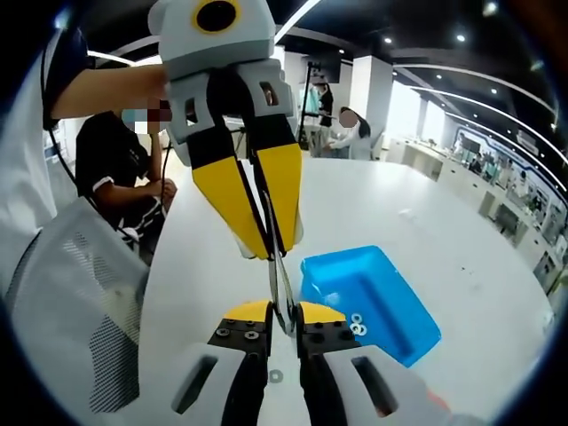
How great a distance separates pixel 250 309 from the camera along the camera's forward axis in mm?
90

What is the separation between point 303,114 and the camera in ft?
5.551

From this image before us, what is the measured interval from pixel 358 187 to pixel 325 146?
1.837 meters

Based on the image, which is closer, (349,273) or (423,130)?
(349,273)

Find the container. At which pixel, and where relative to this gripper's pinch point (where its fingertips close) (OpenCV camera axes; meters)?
(373, 298), offset (0.119, 0.052, 0.101)

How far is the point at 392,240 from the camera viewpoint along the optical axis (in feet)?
1.126

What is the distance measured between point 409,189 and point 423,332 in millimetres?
608

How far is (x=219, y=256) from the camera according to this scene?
279 millimetres

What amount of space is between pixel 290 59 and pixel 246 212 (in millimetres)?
4734

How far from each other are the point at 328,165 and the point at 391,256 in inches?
19.25

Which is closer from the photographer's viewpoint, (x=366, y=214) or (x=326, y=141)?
(x=366, y=214)

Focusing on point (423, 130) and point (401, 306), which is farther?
point (423, 130)

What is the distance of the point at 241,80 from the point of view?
93 millimetres

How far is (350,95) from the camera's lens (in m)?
3.532

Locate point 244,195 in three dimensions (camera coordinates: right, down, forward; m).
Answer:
(-0.017, -0.009, 0.075)

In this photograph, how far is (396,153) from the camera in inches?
103.85

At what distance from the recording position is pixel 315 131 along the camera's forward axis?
2.178m

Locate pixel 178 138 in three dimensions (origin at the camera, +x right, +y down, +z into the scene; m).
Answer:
(-0.054, -0.040, 0.078)
